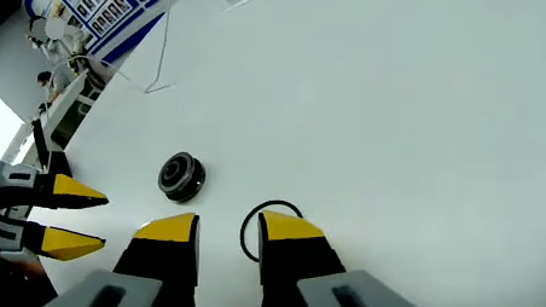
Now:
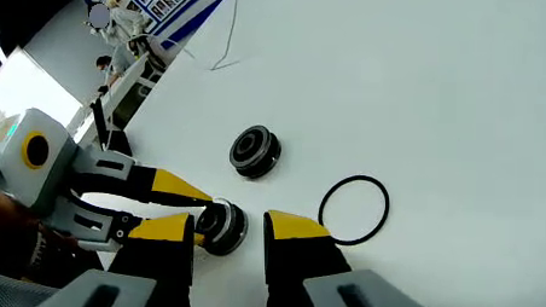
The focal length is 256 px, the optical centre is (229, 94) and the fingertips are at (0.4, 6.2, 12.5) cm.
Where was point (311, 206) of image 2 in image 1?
[234, 227]
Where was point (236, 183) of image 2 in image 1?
[167, 205]
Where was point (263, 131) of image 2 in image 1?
[187, 157]
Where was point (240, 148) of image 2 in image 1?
[167, 173]
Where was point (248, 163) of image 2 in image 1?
[175, 188]
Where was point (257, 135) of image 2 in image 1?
[182, 162]
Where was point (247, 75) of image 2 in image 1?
[175, 100]
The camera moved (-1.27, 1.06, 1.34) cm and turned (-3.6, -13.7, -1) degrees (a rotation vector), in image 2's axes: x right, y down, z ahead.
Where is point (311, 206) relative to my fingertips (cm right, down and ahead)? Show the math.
Match in image 1: (234, 227)
Lens distortion: too large to triangulate
Depth ~ 14.7 cm
Right of the camera ~ 5.2 cm
Down from the camera ~ 7.2 cm
Offset = (right, down, depth) - fingertips = (5.2, 7.2, 14.7) - (0.4, 6.2, 12.5) = (4.8, 1.0, 2.2) cm
Between the fingers? no
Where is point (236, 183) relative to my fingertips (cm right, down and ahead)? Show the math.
Match in image 1: (167, 205)
Lens distortion: too large to triangulate
Depth ~ 21.4 cm
Right of the camera ~ 0.6 cm
Down from the camera ~ 7.8 cm
Offset = (right, down, depth) - fingertips = (0.6, 7.8, 21.4) - (0.4, 6.2, 12.5) = (0.2, 1.6, 8.9) cm
Between the fingers? no
